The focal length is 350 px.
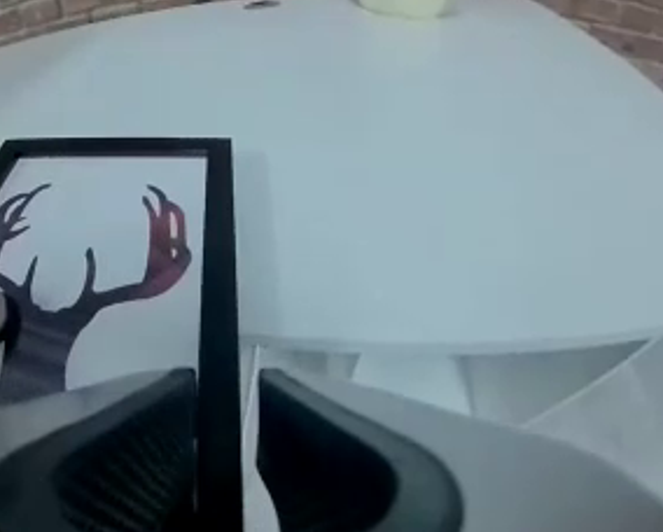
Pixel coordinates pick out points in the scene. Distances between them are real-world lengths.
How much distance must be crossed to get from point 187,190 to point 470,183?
0.537 feet

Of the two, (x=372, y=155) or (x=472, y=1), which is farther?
(x=472, y=1)

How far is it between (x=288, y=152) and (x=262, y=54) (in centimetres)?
18.6

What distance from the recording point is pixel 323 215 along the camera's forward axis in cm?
18.8

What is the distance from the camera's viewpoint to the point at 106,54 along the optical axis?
34.7cm

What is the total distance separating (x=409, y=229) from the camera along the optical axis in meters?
0.19

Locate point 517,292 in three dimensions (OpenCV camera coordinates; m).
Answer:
(0.088, 0.014, 0.168)

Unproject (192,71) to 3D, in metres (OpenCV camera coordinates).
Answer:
(-0.135, -0.199, 0.300)

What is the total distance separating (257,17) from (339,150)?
13.74 inches

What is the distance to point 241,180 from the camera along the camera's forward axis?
0.20 meters

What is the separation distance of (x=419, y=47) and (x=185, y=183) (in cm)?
31.1

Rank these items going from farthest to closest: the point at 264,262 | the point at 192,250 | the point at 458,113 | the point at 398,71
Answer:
the point at 398,71, the point at 458,113, the point at 264,262, the point at 192,250

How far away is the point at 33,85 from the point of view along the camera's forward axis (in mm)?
300

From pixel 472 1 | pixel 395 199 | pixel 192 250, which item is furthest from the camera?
pixel 472 1

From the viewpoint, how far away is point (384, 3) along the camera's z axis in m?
0.40

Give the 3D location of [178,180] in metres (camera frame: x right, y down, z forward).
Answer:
(-0.076, -0.042, 0.161)

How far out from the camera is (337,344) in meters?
0.15

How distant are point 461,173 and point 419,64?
0.548 ft

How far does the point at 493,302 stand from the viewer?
0.17 meters

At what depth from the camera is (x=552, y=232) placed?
19.2 centimetres

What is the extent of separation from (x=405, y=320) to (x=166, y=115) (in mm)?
239

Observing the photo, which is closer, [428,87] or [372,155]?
[372,155]

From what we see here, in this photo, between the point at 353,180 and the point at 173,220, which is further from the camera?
the point at 353,180
